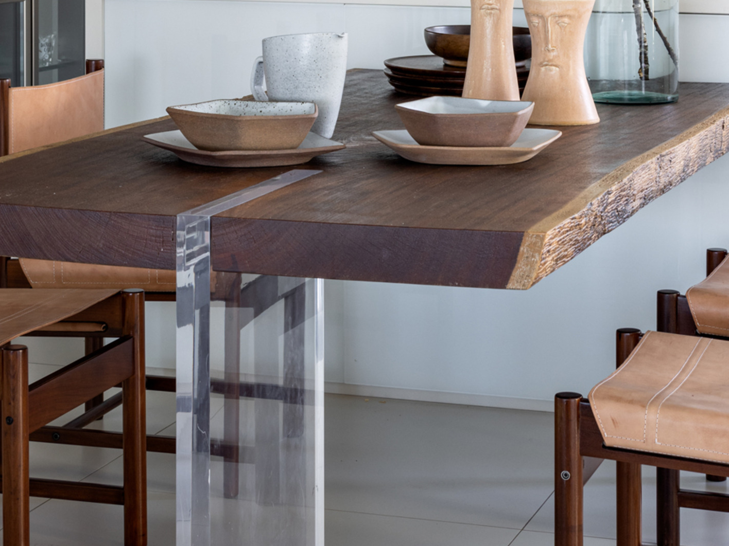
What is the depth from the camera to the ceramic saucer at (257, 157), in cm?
224.0
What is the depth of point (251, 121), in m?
2.25
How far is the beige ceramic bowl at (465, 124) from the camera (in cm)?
232.4
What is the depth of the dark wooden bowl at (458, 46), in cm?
297.1
